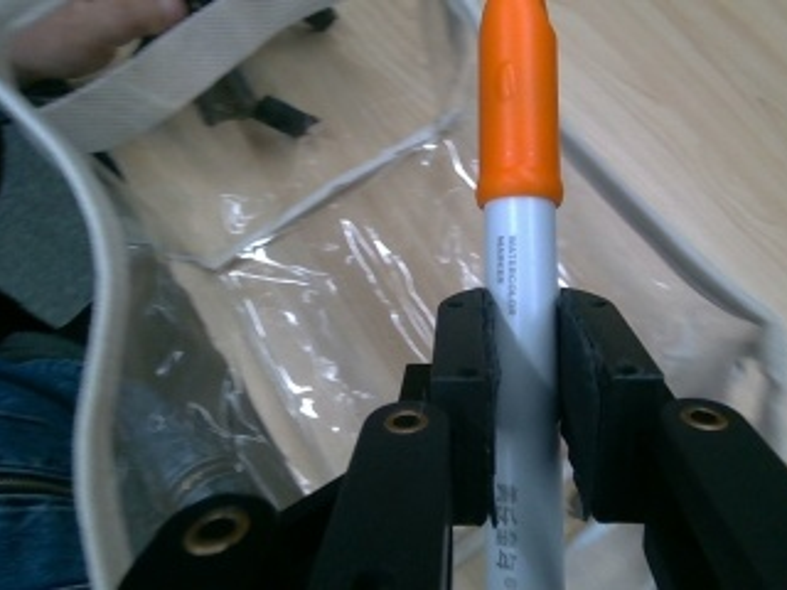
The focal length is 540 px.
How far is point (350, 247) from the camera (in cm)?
36.3
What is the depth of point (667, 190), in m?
0.373
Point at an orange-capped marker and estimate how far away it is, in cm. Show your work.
Location: (517, 40)
Edge pixels: (480, 103), (557, 103)
Apparent size = 557 − 480 = 77 px
Physical size ≈ 1.8 cm
Distance = focal length × physical size / apparent size = 540 × 1.8 / 77 = 12.6 cm
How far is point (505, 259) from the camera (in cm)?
11.4
